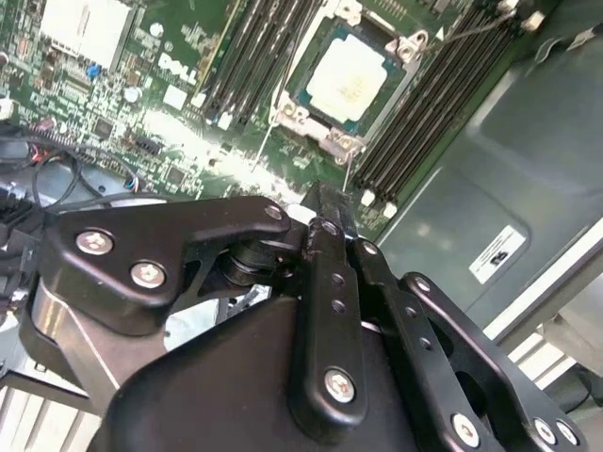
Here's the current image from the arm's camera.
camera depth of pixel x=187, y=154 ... 27.6 cm
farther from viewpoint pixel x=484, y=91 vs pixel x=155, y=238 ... pixel x=484, y=91
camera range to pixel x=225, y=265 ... 11.0 cm
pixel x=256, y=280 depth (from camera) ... 11.1 cm
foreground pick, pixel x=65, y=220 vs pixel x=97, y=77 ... pixel x=65, y=220
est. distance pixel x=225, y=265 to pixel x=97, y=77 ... 21.3 cm
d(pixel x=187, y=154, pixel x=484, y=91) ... 21.8 cm
